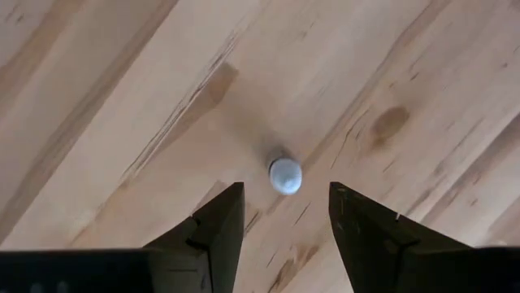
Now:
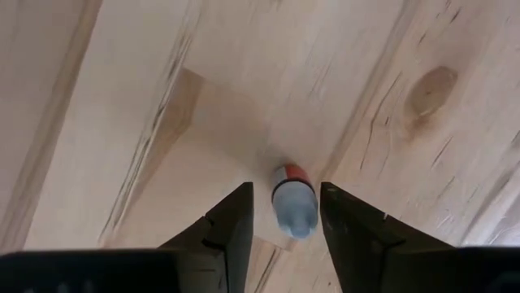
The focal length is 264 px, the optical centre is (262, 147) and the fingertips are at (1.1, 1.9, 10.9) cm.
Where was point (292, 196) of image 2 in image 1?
[285, 168]
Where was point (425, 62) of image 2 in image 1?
[390, 101]
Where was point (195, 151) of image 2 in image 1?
[216, 125]
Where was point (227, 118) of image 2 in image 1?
[246, 106]
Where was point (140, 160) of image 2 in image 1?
[173, 122]
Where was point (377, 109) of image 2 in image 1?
[353, 125]
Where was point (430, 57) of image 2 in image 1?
[394, 98]
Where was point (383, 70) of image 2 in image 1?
[362, 99]
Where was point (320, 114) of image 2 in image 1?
[314, 118]
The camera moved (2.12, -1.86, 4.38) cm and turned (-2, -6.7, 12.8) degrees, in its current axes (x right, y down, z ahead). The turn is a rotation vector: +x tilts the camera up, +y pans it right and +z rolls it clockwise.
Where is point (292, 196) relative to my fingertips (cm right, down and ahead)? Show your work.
Match in image 1: (285, 168)
Lens distortion: small
With the camera's turn undone = (285, 168) rotated by (2, 6.7, -12.8) degrees = (319, 150)
Shift in y = 150 - 196 = -46 px
Pixels from centre = 150 - 147 = 3 px
Depth = (focal length × move down - pixels from centre × move ahead) / shift = (264 × (-1.86) - 3 × 4.38) / (-46) = (-491.04 - 13.14) / (-46) = -504.18 / (-46) = 11.0 cm
Right of the camera = (x - centre x) × depth / focal length = (292 - 262) × 11.0 / 264 = 1.2 cm
Down from the camera = (y - centre y) × depth / focal length = (196 - 147) × 11.0 / 264 = 2.0 cm
Offset = (right, down, depth) - fingertips = (1.2, 2.0, 11.0) - (1.1, 1.9, 10.9) = (0.1, 0.1, 0.1) cm
Between the fingers? yes
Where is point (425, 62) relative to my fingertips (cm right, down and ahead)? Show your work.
Match in image 1: (390, 101)
Lens distortion: small
With the camera's turn undone = (390, 101) rotated by (2, 6.7, -12.8) degrees = (416, 55)
Shift in x = 416 - 425 = -9 px, too small to triangulate
Depth ≈ 12.9 cm
Right of the camera = (x - centre x) × depth / focal length = (425 - 262) × 12.9 / 264 = 8.0 cm
Down from the camera = (y - centre y) × depth / focal length = (62 - 147) × 12.9 / 264 = -4.2 cm
Offset = (right, down, depth) - fingertips = (8.0, -4.2, 12.9) - (1.1, 1.9, 10.9) = (6.9, -6.1, 2.0) cm
Between the fingers? no
